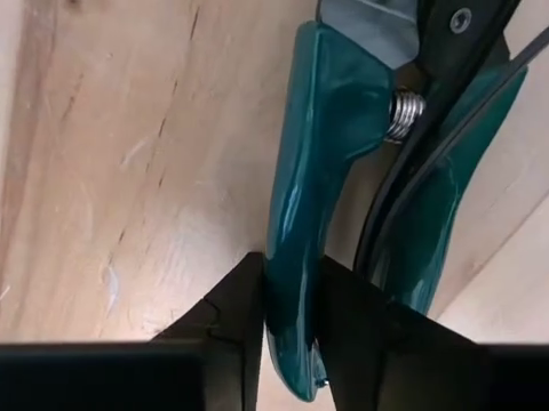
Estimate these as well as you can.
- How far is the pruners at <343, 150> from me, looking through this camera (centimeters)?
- 8 centimeters.
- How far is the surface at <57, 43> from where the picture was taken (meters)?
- 0.08 meters.
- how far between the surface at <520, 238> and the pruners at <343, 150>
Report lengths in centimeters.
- 8 centimeters.
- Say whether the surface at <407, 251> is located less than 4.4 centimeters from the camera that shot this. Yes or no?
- No.
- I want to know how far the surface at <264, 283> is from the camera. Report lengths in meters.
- 0.09 meters.
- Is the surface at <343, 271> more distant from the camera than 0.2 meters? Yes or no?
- No.
